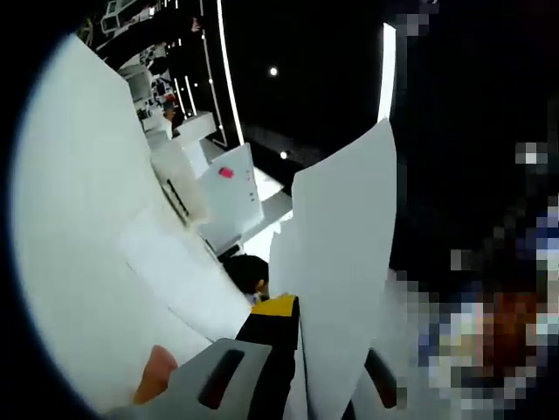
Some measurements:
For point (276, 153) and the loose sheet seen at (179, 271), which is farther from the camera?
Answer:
Point (276, 153)
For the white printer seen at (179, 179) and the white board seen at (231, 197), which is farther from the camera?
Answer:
The white board
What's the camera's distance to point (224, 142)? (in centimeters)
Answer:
534.1 cm
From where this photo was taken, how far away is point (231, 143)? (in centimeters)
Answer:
504.2 cm
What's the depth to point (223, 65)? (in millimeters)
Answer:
3216 mm
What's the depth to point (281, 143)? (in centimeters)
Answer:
345.0 cm
